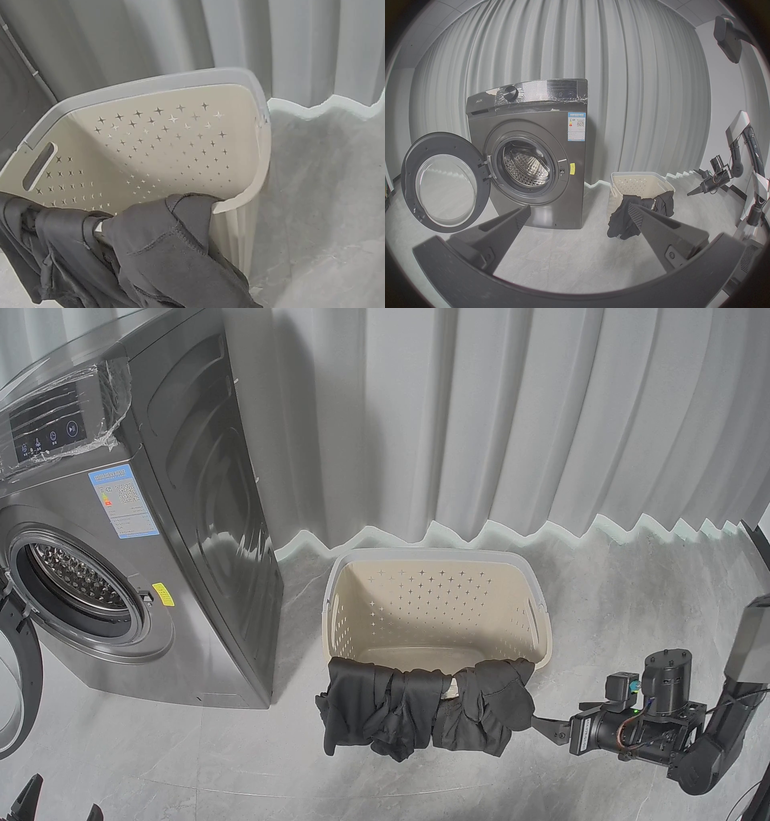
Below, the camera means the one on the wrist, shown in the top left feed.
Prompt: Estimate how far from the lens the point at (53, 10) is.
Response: Depth: 665 mm.

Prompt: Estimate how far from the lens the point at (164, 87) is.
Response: Depth: 408 mm.

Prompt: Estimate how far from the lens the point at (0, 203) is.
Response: Depth: 253 mm.

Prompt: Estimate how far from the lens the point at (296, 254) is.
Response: Depth: 479 mm.

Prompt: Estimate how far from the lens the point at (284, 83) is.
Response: Depth: 795 mm.

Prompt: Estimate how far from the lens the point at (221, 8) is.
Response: Depth: 647 mm.

